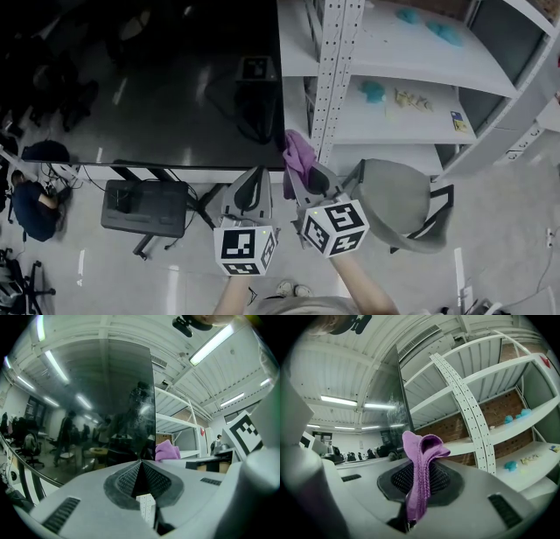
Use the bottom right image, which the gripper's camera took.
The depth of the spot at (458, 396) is 39.4 centimeters.
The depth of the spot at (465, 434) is 92.3 centimeters.
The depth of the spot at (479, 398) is 69.3 centimeters.
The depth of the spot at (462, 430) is 95.2 centimeters.
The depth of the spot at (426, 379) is 74.8 centimeters.
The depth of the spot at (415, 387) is 87.3 centimeters.
